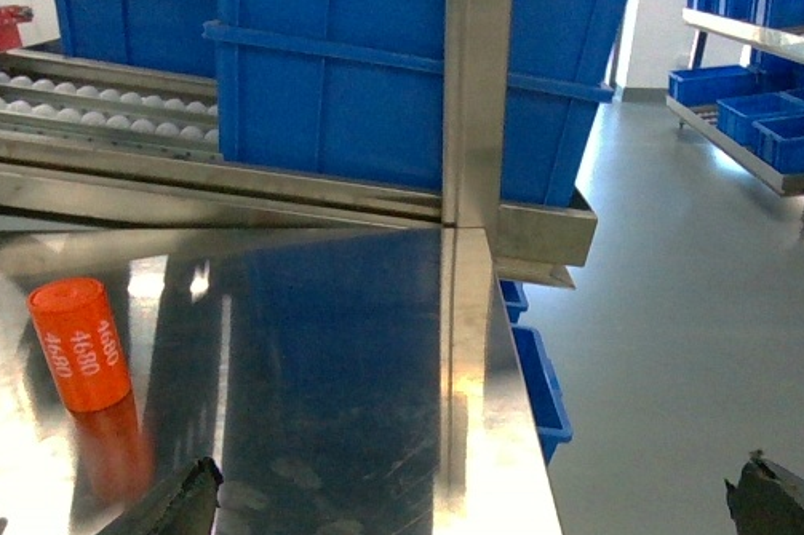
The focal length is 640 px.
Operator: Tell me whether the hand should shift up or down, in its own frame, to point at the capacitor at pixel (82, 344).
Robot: down
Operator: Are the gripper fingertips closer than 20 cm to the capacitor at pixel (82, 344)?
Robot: no
